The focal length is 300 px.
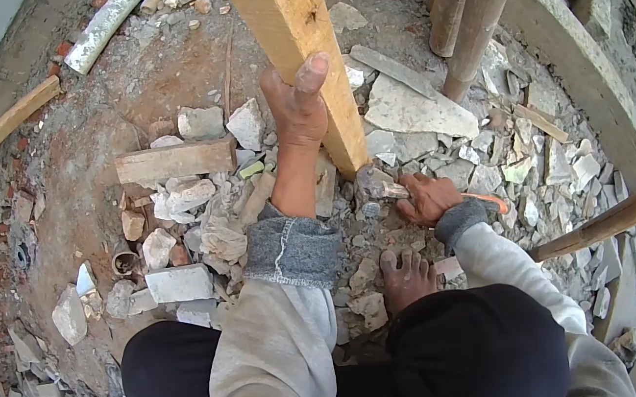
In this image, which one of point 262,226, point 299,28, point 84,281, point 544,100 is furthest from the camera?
point 84,281

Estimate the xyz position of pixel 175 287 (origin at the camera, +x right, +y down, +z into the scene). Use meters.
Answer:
(-0.317, 0.189, 0.594)

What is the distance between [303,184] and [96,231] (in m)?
0.684

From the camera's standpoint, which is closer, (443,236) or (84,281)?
(443,236)

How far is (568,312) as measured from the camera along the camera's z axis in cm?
25.5

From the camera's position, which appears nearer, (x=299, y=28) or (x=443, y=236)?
(x=299, y=28)

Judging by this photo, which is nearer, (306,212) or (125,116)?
(306,212)

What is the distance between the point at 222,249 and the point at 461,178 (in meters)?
0.508

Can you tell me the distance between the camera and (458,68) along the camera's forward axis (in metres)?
0.471

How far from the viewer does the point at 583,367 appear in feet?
0.563

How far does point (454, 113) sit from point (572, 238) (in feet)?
1.175

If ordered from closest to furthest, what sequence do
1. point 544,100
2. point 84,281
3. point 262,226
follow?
point 262,226 → point 544,100 → point 84,281

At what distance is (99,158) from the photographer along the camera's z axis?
0.624 meters

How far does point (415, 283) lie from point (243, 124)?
460 mm

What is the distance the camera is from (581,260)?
0.592 meters

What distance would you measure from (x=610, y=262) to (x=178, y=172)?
1.204m

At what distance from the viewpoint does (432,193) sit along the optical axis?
1.515 ft

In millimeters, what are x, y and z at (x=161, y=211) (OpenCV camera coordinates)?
(-340, 23, 591)

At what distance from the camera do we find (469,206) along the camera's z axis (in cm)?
44.0

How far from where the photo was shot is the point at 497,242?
15.56 inches

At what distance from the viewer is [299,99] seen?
0.842 ft

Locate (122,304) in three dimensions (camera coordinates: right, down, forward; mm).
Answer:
(-523, 266, 636)

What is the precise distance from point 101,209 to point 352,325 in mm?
679
